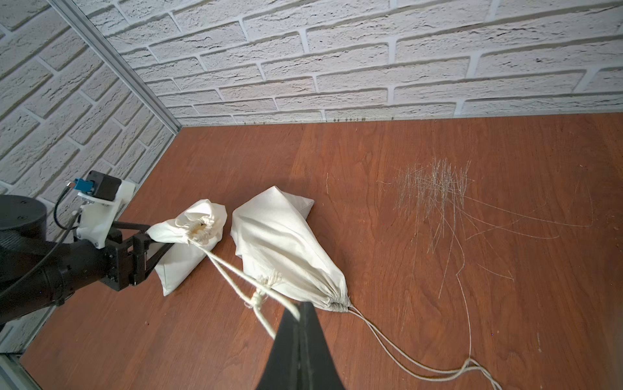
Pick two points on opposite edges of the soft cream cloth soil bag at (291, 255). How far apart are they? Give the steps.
Real span ~ 12.8 cm
Edges: (247, 274), (319, 244)
Apparent span = sqrt((319 - 247)**2 + (274 - 244)**2) = 78 px
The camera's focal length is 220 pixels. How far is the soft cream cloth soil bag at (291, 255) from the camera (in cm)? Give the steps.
Distance = focal length * real span / apparent span = 220 * 12.8 / 78 = 36.1 cm
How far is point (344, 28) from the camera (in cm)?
43.4
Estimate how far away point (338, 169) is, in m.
0.503
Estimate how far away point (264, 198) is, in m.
0.396
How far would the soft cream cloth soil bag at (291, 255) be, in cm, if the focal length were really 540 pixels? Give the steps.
Distance = focal length * real span / apparent span = 540 * 12.8 / 78 = 88.6 cm
